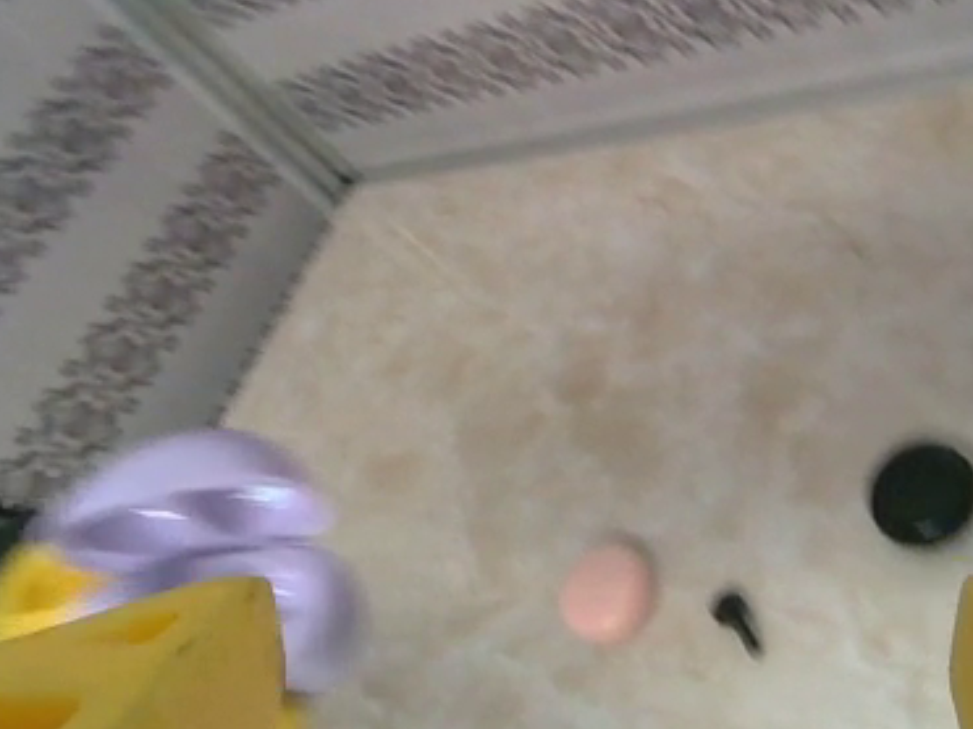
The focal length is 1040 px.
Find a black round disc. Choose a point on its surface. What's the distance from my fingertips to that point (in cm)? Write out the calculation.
Where the fingertips would meet: at (618, 626), depth ≈ 9.3 cm
Black round disc: at (921, 499), depth ≈ 44.2 cm
Forward = object depth - fingertip depth = 44.2 - 9.3 = 34.9 cm
Right of the fingertips ≈ 13.3 cm
Down from the fingertips ≈ 7.8 cm
Total distance = √(forward² + right² + down²) = √(34.9² + 13.3² + 7.8²) = 38.2 cm
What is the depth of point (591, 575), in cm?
51.0
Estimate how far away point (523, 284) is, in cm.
72.0
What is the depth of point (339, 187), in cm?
99.0
